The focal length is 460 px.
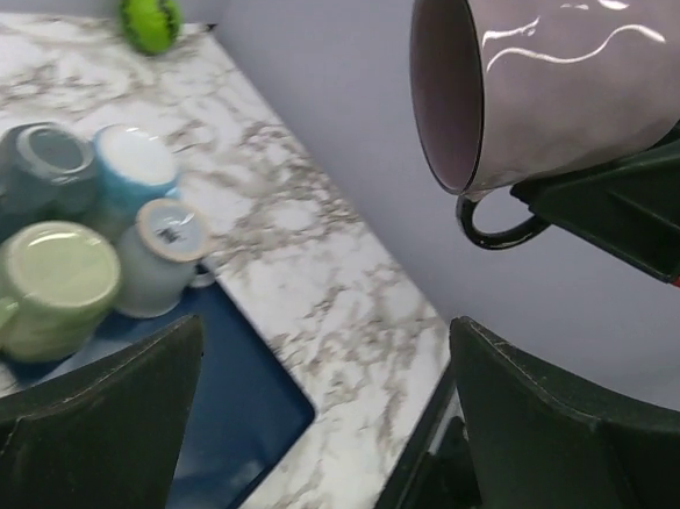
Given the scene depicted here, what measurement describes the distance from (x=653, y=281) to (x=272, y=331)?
21.79 inches

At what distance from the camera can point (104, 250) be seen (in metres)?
0.358

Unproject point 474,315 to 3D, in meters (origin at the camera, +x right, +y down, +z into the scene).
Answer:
(0.243, 0.110, 0.814)

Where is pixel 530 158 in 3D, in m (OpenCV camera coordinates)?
(0.072, -0.036, 0.173)

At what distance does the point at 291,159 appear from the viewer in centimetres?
74.9

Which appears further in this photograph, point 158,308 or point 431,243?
point 431,243

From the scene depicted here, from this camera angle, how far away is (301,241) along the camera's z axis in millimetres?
658

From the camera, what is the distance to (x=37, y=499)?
6.9cm

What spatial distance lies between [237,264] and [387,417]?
27.3 cm

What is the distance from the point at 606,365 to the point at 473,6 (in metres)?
0.753

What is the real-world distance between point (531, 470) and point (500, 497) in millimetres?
23

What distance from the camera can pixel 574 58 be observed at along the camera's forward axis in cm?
15.2

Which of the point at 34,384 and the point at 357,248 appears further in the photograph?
the point at 357,248

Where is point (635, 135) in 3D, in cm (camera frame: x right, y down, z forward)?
(11.3, -4.6, 17.3)

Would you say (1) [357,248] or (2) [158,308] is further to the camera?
(1) [357,248]

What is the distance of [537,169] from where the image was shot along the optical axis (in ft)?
0.594

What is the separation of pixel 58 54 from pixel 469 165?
0.566 metres

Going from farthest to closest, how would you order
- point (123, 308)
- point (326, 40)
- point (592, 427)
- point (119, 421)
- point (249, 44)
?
1. point (249, 44)
2. point (326, 40)
3. point (123, 308)
4. point (119, 421)
5. point (592, 427)

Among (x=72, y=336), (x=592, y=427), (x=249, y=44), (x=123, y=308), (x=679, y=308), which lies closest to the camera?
(x=592, y=427)

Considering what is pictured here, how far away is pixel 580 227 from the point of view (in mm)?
213

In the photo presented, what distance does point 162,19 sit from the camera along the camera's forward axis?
2.005 ft

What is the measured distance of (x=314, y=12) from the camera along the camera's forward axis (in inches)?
29.35

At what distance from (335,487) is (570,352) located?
1.603 ft
